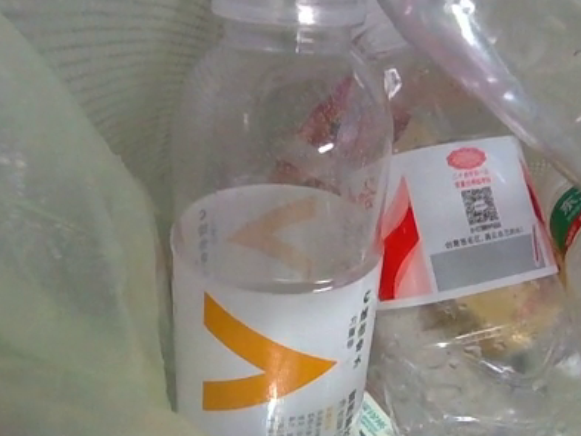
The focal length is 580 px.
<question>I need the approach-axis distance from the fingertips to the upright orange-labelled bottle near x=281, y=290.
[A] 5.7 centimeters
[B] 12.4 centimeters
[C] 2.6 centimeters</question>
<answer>[A]</answer>
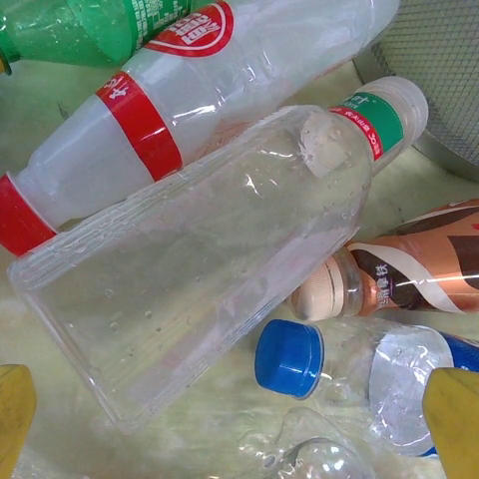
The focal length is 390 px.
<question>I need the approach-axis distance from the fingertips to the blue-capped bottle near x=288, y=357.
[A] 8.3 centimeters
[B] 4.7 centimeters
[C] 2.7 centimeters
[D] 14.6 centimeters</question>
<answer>[B]</answer>
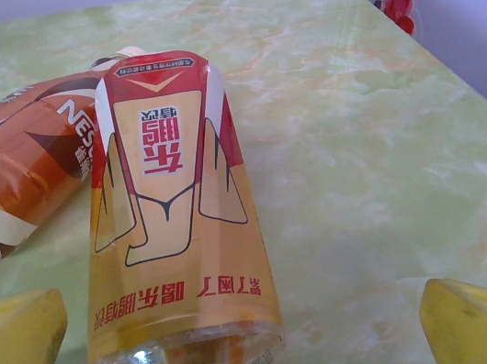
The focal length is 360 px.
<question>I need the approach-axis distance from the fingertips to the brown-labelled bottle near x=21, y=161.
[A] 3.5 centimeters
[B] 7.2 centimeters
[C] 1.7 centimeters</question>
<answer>[B]</answer>
